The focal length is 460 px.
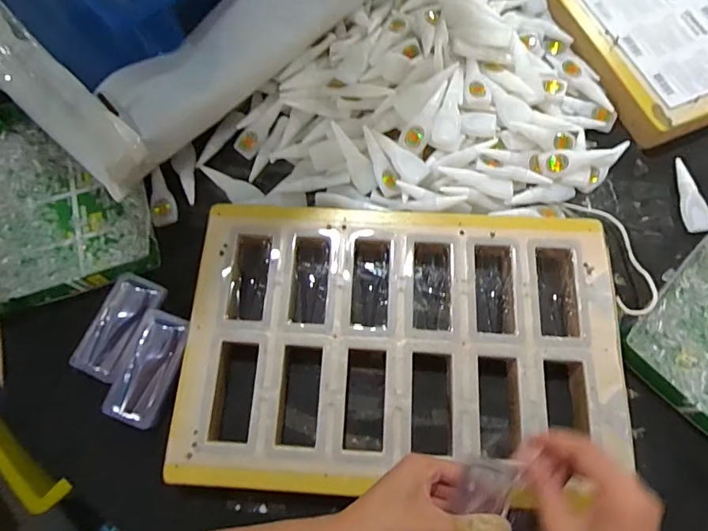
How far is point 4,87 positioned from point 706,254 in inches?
32.06

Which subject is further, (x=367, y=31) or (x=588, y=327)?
(x=367, y=31)

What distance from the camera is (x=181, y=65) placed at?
49.6 cm

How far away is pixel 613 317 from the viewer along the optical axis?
445 mm

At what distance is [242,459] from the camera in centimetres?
41.1

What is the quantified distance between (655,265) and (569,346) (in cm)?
15.2

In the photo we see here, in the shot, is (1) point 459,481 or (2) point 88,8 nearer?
(1) point 459,481

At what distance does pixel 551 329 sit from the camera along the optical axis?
0.445 meters

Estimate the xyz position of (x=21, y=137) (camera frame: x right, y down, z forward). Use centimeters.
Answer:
(-40.9, -15.8, 56.0)

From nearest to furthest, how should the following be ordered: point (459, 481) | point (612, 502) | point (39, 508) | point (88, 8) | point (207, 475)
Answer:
point (612, 502) < point (459, 481) < point (207, 475) < point (88, 8) < point (39, 508)

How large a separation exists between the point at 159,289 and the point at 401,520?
33.7cm

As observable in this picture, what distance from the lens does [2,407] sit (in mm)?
666

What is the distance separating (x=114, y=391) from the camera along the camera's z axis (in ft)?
1.462

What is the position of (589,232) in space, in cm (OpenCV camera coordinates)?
(24.4, -3.4, 47.3)

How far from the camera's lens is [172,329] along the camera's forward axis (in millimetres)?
462

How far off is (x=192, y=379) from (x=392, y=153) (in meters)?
0.315

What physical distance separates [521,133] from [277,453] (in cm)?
42.2

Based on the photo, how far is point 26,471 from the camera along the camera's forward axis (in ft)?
2.437

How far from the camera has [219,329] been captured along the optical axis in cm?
45.3

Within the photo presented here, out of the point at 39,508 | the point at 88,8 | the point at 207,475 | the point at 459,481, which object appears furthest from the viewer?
the point at 39,508

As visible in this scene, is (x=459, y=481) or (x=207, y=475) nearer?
(x=459, y=481)

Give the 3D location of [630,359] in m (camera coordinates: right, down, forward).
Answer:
(0.267, 0.091, 0.440)

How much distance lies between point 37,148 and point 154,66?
0.660 ft
